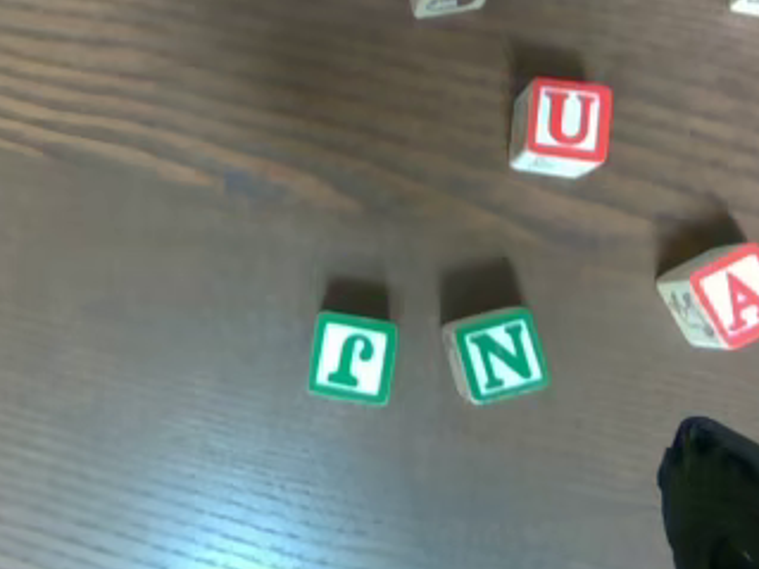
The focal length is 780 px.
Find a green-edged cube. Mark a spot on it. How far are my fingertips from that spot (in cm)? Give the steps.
Where the fingertips would meet: at (268, 465), depth ≈ 9.5 cm
Green-edged cube: at (353, 360), depth ≈ 28.6 cm
Forward = object depth - fingertip depth = 28.6 - 9.5 = 19.1 cm
Right of the fingertips ≈ 2.9 cm
Down from the fingertips ≈ 2.9 cm
Distance = sqrt(forward^2 + right^2 + down^2) = sqrt(19.1^2 + 2.9^2 + 2.9^2) = 19.5 cm
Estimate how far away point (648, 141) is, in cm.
32.3
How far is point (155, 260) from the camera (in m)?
0.328
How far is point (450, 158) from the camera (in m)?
0.327
